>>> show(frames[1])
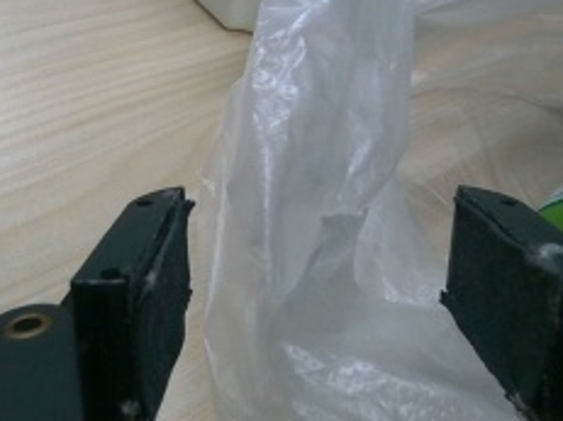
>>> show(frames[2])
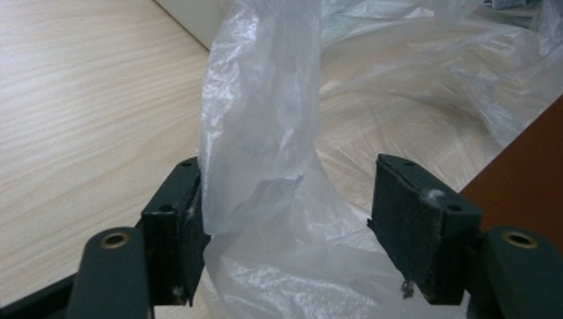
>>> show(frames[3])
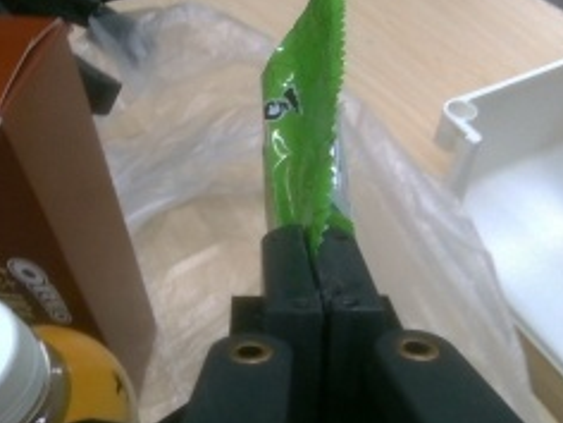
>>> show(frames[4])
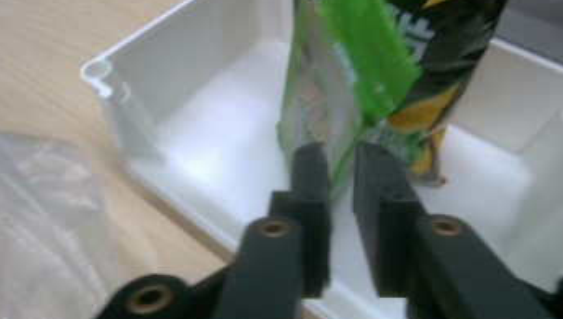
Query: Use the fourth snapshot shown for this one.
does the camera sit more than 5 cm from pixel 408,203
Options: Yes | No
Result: Yes
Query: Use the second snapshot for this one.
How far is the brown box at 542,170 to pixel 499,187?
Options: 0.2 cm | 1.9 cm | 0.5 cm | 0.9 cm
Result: 1.9 cm
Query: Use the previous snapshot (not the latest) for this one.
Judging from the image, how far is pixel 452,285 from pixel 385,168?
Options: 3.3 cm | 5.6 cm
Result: 5.6 cm
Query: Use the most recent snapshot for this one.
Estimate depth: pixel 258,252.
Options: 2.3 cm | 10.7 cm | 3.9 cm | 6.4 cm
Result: 6.4 cm
